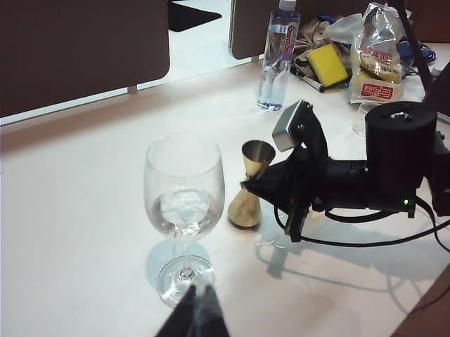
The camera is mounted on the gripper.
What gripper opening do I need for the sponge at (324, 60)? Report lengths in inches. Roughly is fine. 3 inches
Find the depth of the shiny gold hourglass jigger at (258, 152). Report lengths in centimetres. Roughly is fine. 41 centimetres
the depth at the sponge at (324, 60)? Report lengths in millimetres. 845 millimetres
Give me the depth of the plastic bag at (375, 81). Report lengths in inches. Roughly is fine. 30 inches
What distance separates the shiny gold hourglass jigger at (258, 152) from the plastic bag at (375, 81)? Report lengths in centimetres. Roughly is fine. 49 centimetres
